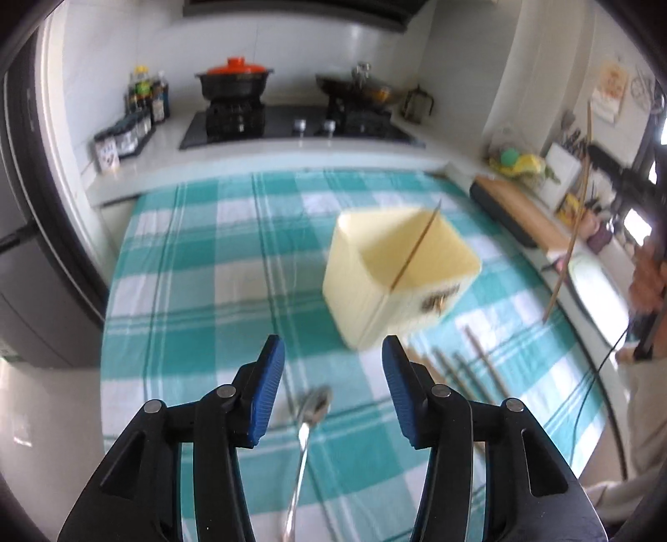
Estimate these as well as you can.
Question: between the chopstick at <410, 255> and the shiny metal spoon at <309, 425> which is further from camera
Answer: the chopstick

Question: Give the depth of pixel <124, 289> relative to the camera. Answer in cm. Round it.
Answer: 31 centimeters

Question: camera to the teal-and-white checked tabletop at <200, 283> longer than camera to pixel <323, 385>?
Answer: yep

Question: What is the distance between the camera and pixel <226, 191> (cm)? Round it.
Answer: 50 centimeters

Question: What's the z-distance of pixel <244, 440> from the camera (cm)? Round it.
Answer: 6 centimeters

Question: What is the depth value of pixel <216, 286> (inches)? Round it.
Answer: 14 inches

